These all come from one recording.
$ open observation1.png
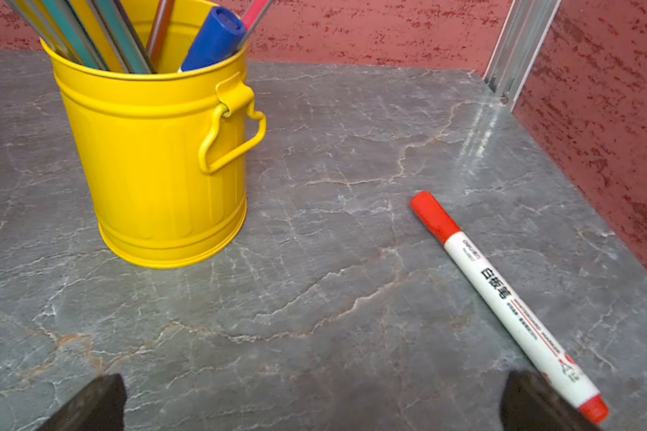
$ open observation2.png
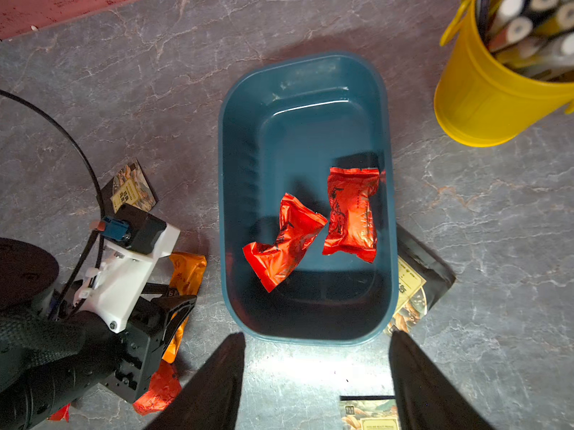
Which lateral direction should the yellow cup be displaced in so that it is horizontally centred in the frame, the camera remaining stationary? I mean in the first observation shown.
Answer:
right
